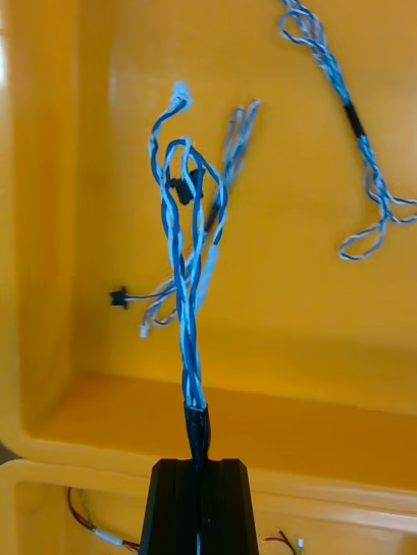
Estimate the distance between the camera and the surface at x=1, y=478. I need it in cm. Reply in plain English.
Close to 22.8 cm.

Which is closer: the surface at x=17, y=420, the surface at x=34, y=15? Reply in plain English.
The closer one is the surface at x=34, y=15.

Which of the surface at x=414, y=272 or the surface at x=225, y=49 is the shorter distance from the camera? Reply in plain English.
I'd say the surface at x=225, y=49.

